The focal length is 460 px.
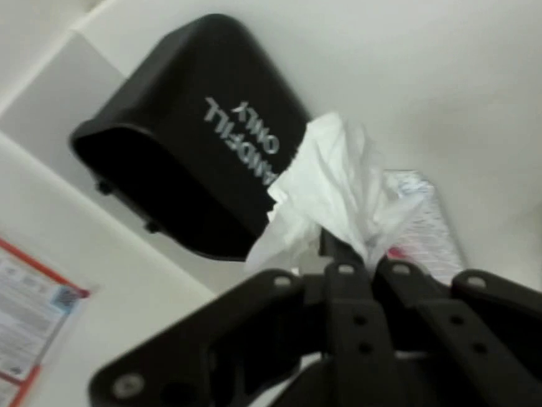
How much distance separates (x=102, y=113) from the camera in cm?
36.2

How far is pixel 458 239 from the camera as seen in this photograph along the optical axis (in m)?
0.56

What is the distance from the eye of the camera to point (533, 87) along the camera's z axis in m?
0.37

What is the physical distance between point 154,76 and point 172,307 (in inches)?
12.75

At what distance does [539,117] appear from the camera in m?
0.39

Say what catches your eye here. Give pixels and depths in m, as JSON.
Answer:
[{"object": "bin", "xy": [210, 99], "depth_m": 0.370}, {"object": "crumpled paper", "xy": [337, 184], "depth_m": 0.154}]

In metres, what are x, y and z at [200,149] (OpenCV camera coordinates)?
(-0.054, -0.041, 0.348)

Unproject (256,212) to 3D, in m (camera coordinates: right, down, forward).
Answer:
(-0.012, 0.008, 0.380)

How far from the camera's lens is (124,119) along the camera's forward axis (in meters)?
0.32

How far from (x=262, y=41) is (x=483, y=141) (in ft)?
0.74

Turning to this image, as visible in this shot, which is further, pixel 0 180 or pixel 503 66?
pixel 0 180

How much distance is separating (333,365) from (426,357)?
0.03 meters

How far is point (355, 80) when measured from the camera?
1.396 ft

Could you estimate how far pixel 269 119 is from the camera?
420 mm

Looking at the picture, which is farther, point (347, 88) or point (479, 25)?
point (347, 88)

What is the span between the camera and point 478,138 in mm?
429

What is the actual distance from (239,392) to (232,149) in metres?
0.28
